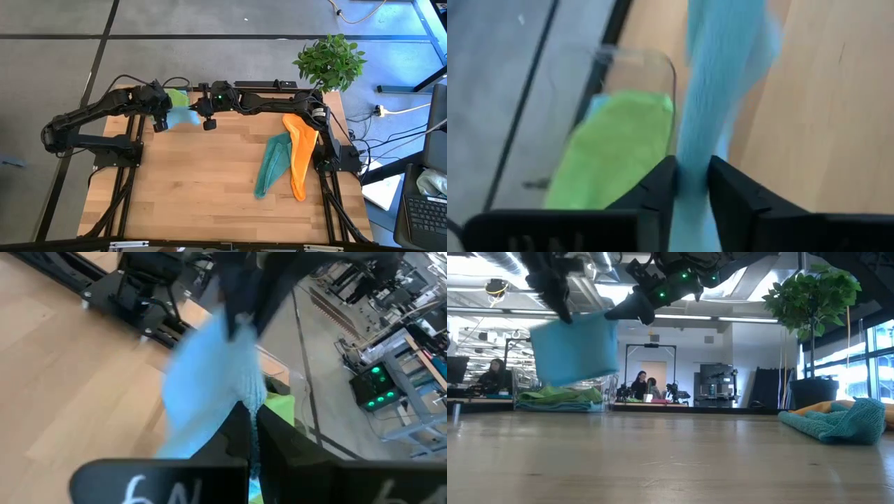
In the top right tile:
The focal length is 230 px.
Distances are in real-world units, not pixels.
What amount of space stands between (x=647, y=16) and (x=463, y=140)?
201.0cm

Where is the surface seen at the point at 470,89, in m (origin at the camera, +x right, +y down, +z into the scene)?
(-1.542, -0.297, 1.706)

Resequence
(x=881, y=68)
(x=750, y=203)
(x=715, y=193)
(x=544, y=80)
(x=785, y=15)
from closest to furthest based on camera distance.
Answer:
1. (x=750, y=203)
2. (x=715, y=193)
3. (x=881, y=68)
4. (x=785, y=15)
5. (x=544, y=80)

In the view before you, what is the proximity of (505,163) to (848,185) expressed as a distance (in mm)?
1863

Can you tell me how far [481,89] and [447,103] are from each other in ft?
1.195

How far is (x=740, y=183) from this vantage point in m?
0.073

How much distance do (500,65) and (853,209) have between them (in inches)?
82.51

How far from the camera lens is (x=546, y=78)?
1.507m

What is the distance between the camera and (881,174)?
24.6cm

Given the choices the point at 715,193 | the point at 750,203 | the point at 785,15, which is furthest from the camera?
the point at 785,15

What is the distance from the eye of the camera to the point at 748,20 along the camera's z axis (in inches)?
3.60

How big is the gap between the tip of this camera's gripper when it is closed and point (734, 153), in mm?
200

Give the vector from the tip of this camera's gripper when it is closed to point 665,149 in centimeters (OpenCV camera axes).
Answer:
(-1.8, 0.6, 16.0)

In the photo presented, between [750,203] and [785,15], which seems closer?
[750,203]

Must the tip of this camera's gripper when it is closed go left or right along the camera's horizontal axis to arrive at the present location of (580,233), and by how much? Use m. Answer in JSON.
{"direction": "left", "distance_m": 0.025}

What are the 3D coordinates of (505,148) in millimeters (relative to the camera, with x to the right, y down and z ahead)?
(-1148, 141, 1542)

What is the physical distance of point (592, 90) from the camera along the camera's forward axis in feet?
1.175

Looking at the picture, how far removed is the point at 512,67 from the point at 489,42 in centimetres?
33.9

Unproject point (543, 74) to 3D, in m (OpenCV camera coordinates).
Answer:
(-0.870, -0.362, 1.515)

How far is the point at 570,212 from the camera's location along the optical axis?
0.117ft

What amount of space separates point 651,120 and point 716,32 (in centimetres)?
19.7

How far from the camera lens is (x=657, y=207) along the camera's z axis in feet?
0.198

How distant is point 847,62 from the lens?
269 millimetres

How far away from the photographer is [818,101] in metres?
0.274

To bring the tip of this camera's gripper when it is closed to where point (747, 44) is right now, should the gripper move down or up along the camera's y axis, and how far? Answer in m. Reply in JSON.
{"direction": "up", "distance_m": 0.054}

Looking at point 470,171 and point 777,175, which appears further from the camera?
point 470,171

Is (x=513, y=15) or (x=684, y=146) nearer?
(x=684, y=146)
